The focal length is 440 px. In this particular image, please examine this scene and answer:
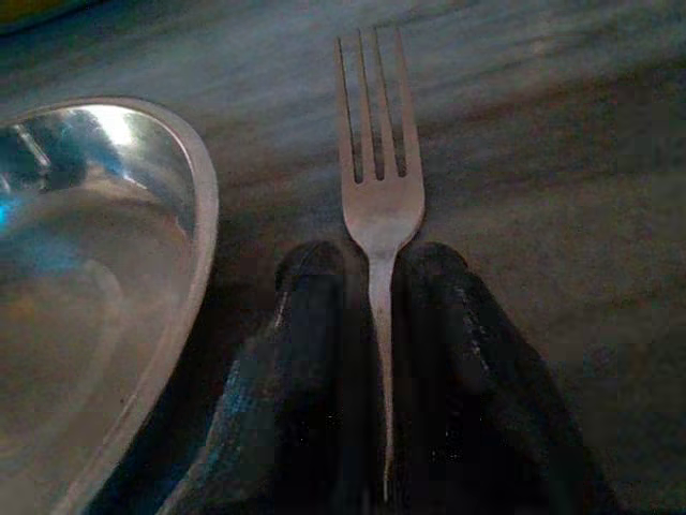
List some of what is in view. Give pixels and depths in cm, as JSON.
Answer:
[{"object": "silver fork", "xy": [378, 204], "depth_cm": 12.4}]

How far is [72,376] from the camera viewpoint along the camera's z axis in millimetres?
116

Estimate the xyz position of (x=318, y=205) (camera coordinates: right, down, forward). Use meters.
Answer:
(-0.006, -0.013, 0.128)

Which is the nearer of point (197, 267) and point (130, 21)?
point (197, 267)

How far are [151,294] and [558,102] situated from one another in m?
0.13

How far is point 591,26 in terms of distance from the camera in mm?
149

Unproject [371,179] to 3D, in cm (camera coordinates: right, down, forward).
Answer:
(0.9, -2.2, 13.1)

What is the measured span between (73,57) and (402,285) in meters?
0.27

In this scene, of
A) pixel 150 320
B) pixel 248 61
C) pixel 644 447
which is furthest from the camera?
pixel 248 61

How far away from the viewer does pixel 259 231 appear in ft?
0.42

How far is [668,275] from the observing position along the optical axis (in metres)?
0.09

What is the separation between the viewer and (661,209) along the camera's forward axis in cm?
10.0

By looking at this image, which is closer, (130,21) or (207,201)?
(207,201)

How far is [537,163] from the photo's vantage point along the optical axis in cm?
11.8

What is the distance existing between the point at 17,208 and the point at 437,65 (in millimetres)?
158

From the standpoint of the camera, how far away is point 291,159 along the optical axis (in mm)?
145

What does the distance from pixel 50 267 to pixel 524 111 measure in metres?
0.16

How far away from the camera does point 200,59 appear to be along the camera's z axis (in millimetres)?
215
